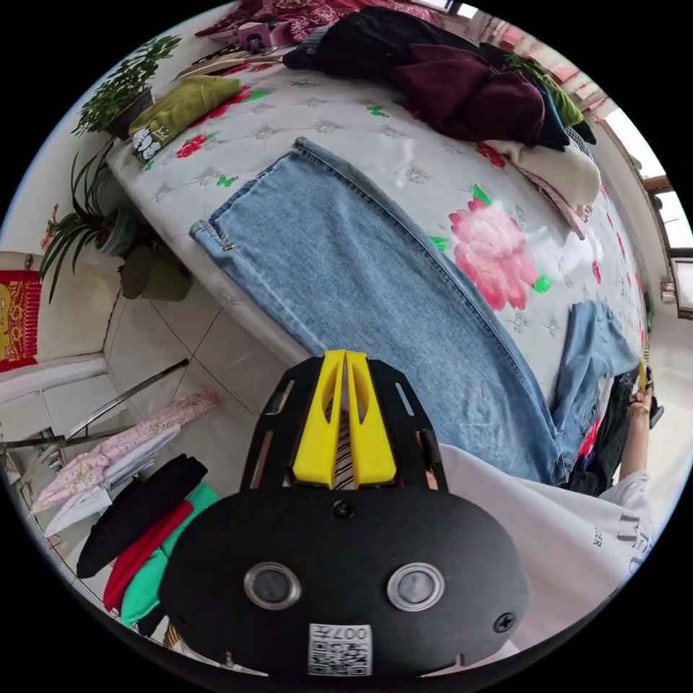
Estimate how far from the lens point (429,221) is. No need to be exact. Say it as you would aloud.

Two hundred forty-six millimetres

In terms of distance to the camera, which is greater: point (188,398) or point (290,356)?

Point (188,398)

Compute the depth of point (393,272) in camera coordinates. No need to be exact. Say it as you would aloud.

Two hundred fifty millimetres

